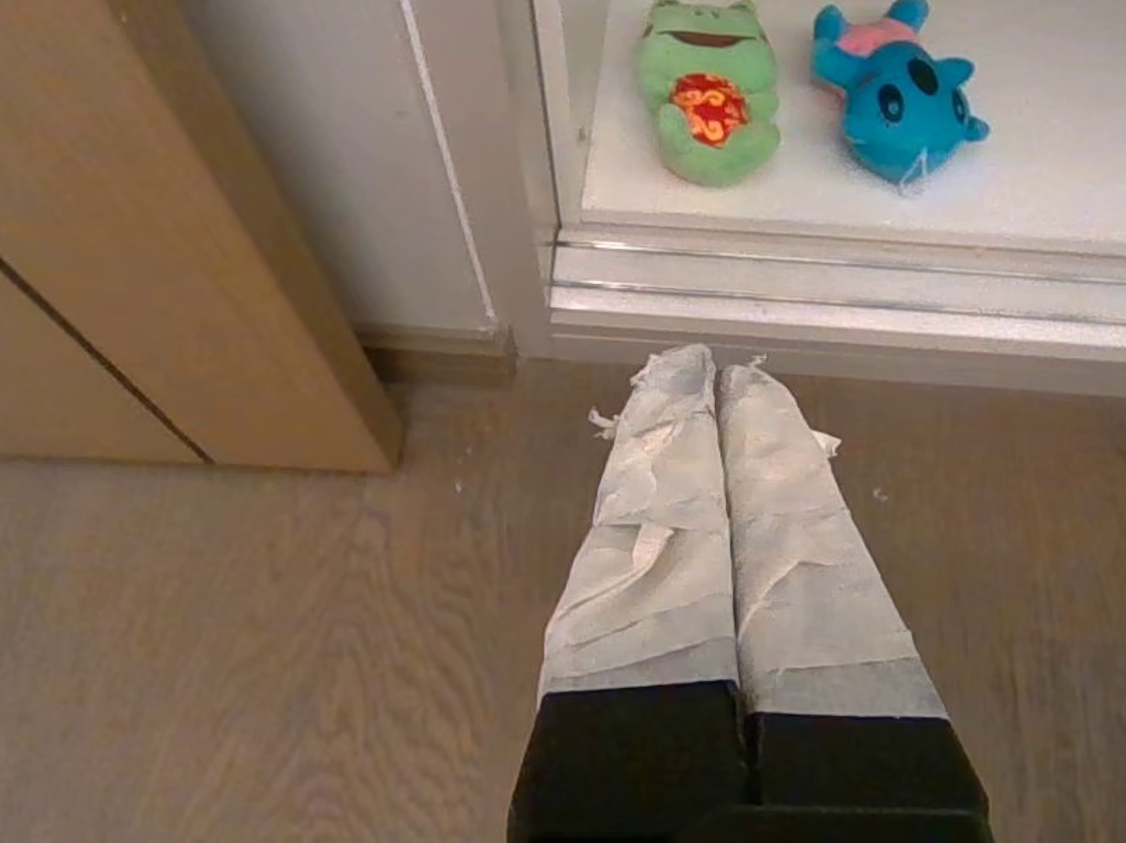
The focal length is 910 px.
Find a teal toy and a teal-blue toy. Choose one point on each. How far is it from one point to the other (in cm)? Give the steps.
Teal toy: pixel (704, 49), depth ≈ 77.2 cm
Teal-blue toy: pixel (908, 119), depth ≈ 73.3 cm
Offset in the image plane ≈ 17.7 cm
Depth offset = 77.2 − 73.3 = 3.9 cm
Total distance = √(offset in the image plane² + depth offset²) = √(17.7² + 3.9²) = 18.1 cm
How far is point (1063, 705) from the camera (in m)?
0.68
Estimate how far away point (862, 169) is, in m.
0.81
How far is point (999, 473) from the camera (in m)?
0.76
